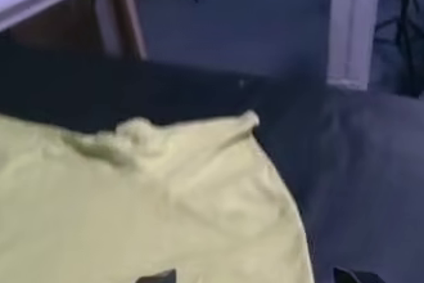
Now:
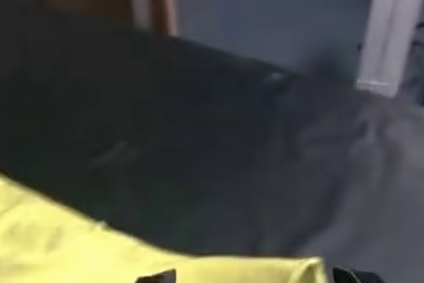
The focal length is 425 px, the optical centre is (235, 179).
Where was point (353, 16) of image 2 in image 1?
[320, 23]
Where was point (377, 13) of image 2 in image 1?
[337, 15]
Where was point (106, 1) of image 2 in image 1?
[75, 37]
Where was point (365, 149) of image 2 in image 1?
[334, 140]
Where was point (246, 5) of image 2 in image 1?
[214, 25]
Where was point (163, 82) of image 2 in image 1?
[135, 102]
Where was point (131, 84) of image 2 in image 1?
[104, 107]
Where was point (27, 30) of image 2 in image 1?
out of view
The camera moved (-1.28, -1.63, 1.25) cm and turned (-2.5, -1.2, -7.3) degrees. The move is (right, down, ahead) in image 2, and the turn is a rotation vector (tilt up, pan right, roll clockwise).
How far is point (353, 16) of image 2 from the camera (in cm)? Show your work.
Same point in image 1: (320, 23)
Lens distortion: small
With the camera's turn undone = (320, 23) rotated by (2.5, 1.2, 7.3) degrees = (352, 14)
Parallax in y = 14 - 16 = -2 px, too small to triangulate
Estimated depth ≈ 266.8 cm
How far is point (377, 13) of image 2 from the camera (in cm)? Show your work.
Same point in image 1: (337, 15)
Lens distortion: small
With the camera's turn undone = (337, 15) rotated by (2.5, 1.2, 7.3) degrees = (370, 8)
Parallax in x = 370 - 377 = -7 px, too small to triangulate
Estimated depth ≈ 104.3 cm
